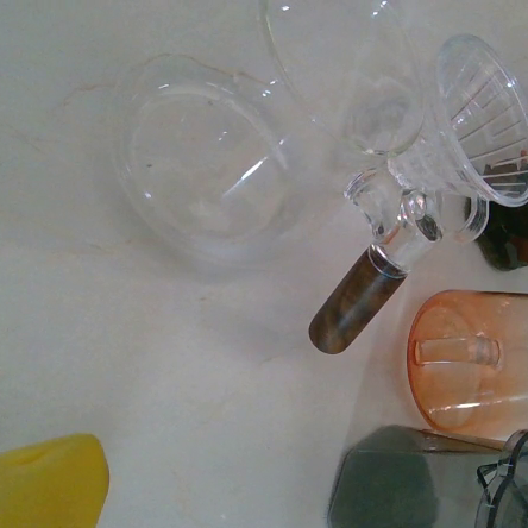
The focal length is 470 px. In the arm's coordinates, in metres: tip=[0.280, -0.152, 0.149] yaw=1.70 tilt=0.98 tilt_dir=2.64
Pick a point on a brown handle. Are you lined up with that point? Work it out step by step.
Brown handle: pixel (372, 280)
Going straight down, the gripper lands at: (127, 442)
Error right in the picture ≈ 0.065 m
Error up in the picture ≈ 0.062 m
Picture right, in the arm's axes = (cos(yaw), sin(yaw)) = (cos(1.70), sin(1.70)) = (-0.129, 0.992)
Picture up, in the arm's axes = (-sin(yaw), cos(yaw)) = (-0.992, -0.129)
Move = error right · picture right + error up · picture up = 0.065 · (-0.129, 0.992) + 0.062 · (-0.992, -0.129) = (-0.070, 0.056) m
New position = tip + move = (0.280, -0.152) + (-0.070, 0.056) = (0.210, -0.096) m
Length of the move = √((-0.070)² + 0.056²) = 0.090 m
Lined up (within 0.02 m)? 0.090 ≥ 0.02, so no
